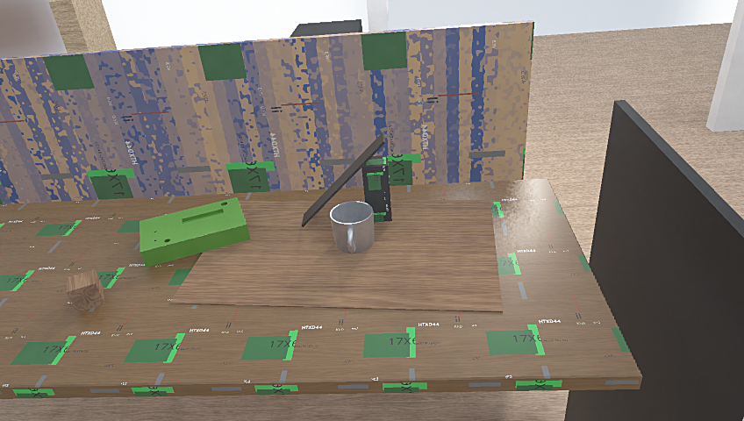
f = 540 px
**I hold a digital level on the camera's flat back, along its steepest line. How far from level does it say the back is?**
59 degrees

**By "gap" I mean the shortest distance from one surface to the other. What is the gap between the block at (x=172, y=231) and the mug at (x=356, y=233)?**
166 mm

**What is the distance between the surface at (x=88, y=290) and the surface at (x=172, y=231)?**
182 mm

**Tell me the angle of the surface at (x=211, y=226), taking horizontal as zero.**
0 degrees

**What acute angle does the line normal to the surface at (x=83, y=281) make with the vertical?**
1 degree

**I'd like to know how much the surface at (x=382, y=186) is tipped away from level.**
90 degrees

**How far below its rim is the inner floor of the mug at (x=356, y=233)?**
60 mm

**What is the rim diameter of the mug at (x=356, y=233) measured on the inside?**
72 mm

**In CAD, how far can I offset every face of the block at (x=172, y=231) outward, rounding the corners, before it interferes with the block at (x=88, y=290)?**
77 mm

